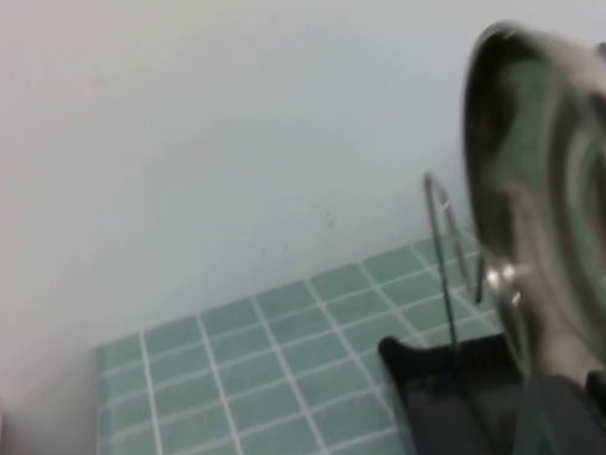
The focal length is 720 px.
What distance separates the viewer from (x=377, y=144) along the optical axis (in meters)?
0.614

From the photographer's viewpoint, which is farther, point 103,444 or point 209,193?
point 209,193

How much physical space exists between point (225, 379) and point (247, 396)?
0.099ft

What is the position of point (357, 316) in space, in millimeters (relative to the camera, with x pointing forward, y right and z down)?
(581, 43, 72)

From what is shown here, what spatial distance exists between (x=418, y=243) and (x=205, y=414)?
0.862 ft

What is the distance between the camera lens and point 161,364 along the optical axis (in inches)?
22.54

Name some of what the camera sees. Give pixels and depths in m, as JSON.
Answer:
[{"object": "lid", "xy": [585, 198], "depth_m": 0.377}, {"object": "rack", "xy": [451, 389], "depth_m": 0.492}]

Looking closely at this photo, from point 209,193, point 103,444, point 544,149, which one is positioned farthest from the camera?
point 209,193

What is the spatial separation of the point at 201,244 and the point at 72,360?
149 millimetres

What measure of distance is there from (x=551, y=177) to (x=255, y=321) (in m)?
0.290

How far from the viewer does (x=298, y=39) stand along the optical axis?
55.7cm

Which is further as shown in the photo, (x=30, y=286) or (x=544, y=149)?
(x=30, y=286)

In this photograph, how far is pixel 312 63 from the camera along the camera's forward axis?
569 millimetres

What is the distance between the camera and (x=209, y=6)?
1.741ft

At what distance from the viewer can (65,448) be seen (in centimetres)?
64.9

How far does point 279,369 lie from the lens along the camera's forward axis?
53.7 centimetres

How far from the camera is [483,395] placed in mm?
481

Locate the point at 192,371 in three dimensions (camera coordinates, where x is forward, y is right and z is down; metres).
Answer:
(0.555, -0.085, 0.111)
